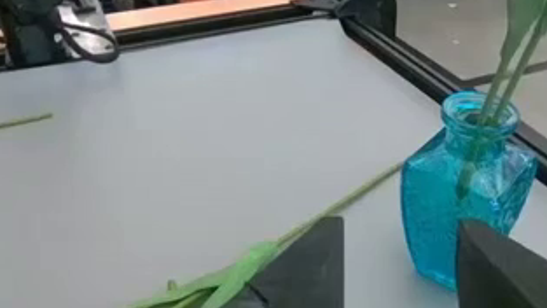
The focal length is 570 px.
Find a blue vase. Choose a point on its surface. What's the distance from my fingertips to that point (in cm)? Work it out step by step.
Where the fingertips would meet: at (405, 235), depth ≈ 10.9 cm
Blue vase: at (439, 205), depth ≈ 34.0 cm
Forward = object depth − fingertip depth = 34.0 − 10.9 = 23.1 cm
Right of the fingertips ≈ 4.3 cm
Down from the fingertips ≈ 2.1 cm
Distance = √(forward² + right² + down²) = √(23.1² + 4.3² + 2.1²) = 23.6 cm
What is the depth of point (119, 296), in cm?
36.3
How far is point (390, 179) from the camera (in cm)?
48.1
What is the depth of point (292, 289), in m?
0.073
